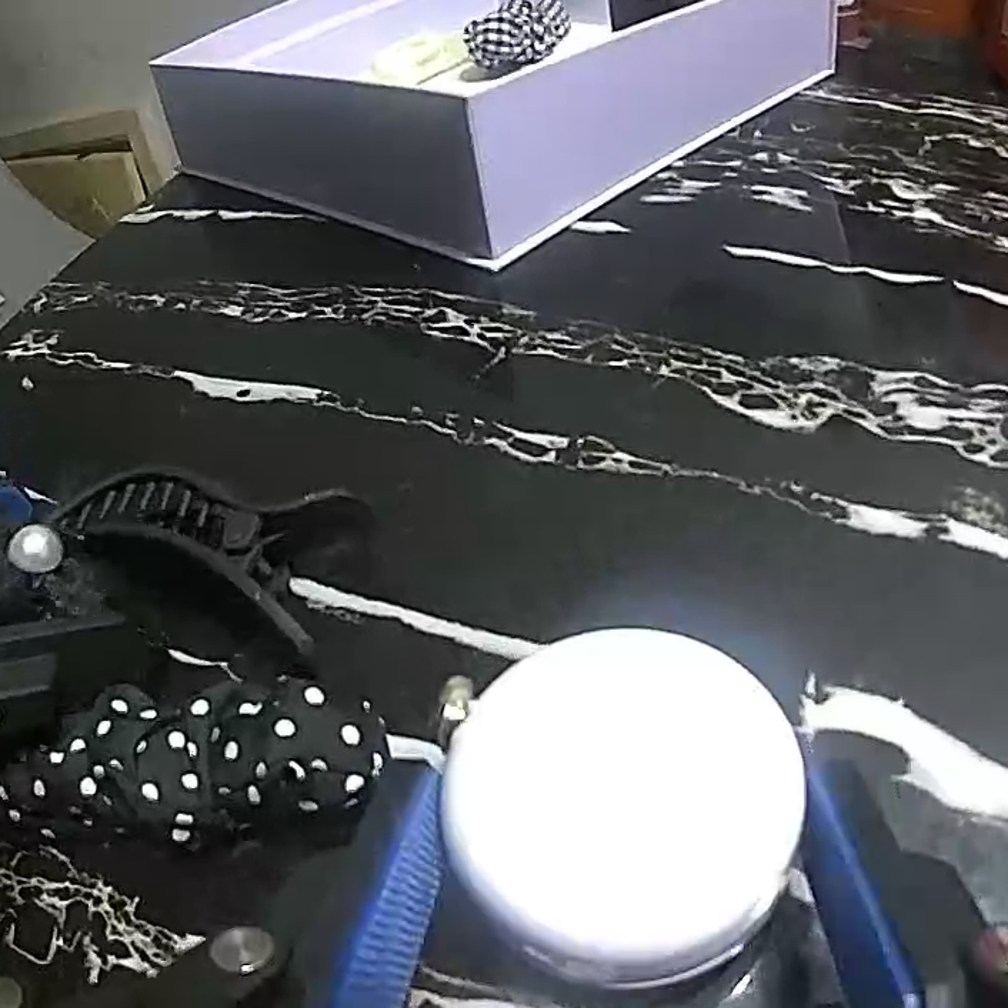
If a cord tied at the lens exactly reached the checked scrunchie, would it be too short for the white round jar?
no
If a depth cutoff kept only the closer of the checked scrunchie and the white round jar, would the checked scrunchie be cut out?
yes
